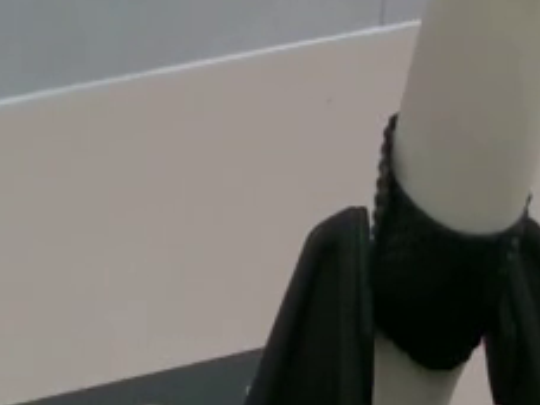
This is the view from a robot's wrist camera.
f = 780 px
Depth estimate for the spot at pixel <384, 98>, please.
25.0 inches
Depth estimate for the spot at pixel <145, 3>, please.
24.3 inches
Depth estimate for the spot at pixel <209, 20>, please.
25.4 inches
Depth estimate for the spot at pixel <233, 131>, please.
23.8 inches
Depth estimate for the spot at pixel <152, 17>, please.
24.7 inches
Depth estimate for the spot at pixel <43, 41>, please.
23.9 inches
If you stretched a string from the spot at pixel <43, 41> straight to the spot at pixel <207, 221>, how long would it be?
7.6 inches
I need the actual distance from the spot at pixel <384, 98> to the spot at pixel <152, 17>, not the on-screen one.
7.5 inches
